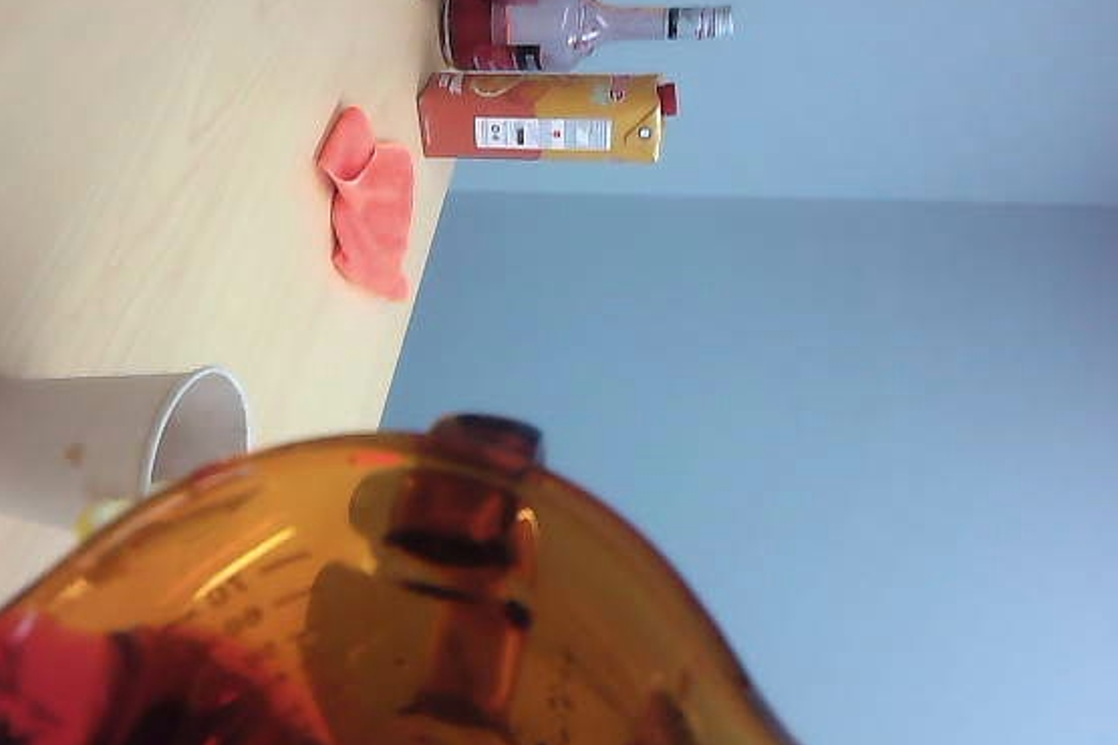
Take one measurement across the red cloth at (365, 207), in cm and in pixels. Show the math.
Physical size ~ 13.5 cm
Endpoints: (365, 115), (365, 286)
Apparent size = 286 - 115 = 171 px
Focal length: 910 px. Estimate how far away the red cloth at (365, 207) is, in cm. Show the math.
Depth = focal length * physical size / apparent size = 910 * 13.5 / 171 = 71.8 cm
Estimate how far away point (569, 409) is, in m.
2.069
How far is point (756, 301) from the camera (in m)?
2.217
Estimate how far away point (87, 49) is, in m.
0.413
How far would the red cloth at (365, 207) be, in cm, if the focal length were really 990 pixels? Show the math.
Depth = focal length * physical size / apparent size = 990 * 13.5 / 171 = 78.2 cm
